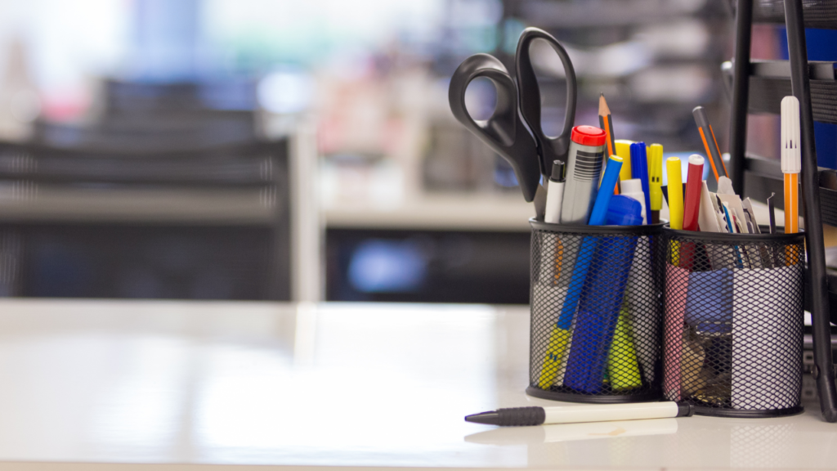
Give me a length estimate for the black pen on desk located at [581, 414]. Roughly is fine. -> About 127 millimetres, I think.
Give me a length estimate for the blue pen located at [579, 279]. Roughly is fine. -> About 142 millimetres, I think.
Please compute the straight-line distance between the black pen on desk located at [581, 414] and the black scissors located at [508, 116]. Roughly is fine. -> About 184 millimetres, straight-line.
